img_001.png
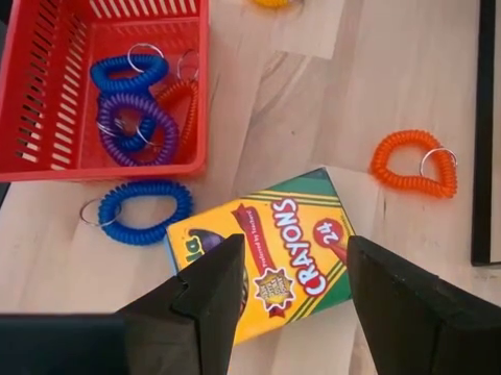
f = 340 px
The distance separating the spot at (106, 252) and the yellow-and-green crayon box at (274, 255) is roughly 4 inches.
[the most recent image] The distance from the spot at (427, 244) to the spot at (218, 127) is 6 inches.
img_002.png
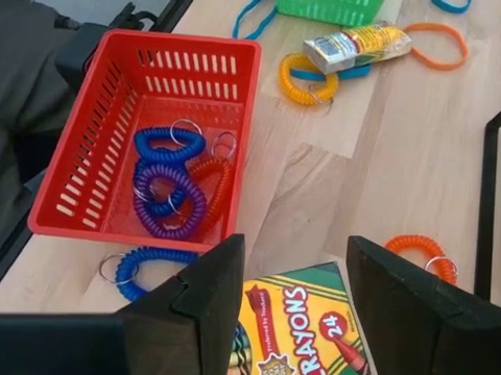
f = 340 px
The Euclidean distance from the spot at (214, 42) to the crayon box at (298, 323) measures 8 inches.
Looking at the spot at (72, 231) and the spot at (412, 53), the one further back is the spot at (412, 53).
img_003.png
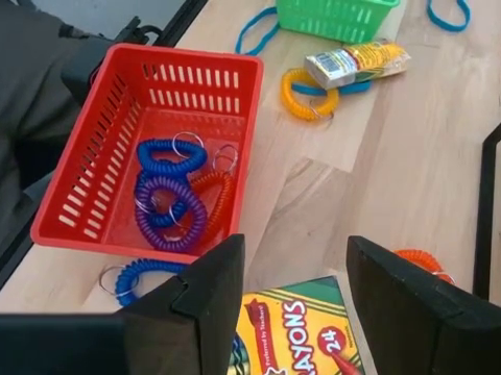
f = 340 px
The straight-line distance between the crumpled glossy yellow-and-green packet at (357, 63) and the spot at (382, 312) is 10 inches.
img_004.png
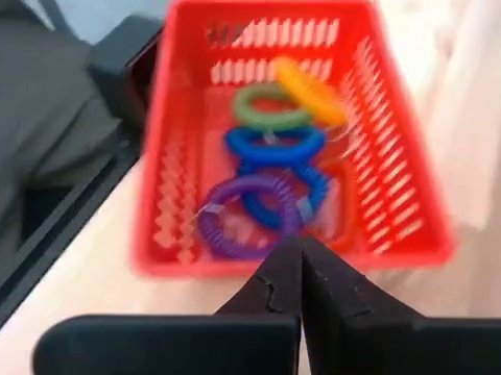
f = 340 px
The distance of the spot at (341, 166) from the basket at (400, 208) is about 2 inches.
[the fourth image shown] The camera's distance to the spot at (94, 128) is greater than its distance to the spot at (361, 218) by 11 inches.
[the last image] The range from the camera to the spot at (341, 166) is 7 inches.
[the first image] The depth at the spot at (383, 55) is 9 inches.
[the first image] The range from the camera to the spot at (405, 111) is 9 inches.
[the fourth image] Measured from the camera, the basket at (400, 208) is 6 inches away.
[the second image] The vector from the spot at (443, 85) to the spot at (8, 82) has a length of 24 inches.
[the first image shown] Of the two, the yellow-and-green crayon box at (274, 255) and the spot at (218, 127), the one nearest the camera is the yellow-and-green crayon box at (274, 255).
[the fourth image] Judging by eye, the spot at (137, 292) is 7 inches from the camera.
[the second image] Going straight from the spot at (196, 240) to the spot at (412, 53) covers 10 inches.
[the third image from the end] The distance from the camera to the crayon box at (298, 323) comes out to 8 inches.
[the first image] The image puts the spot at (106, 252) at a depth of 9 inches.
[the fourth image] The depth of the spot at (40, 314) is 6 inches.
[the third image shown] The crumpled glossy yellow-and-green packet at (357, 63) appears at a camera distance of 11 inches.
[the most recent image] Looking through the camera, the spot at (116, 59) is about 7 inches away.
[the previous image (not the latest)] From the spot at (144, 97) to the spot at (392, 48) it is 9 inches.
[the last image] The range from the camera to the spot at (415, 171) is 5 inches.
